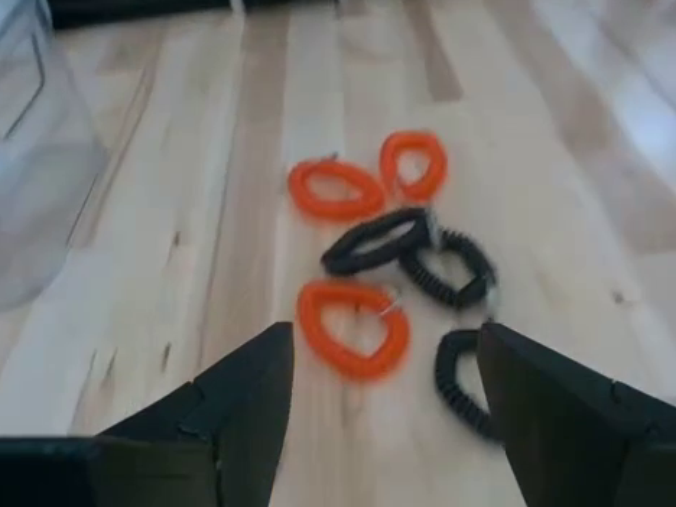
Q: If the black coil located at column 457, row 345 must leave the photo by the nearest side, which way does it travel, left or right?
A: Right.
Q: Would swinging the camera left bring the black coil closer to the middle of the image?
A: No.
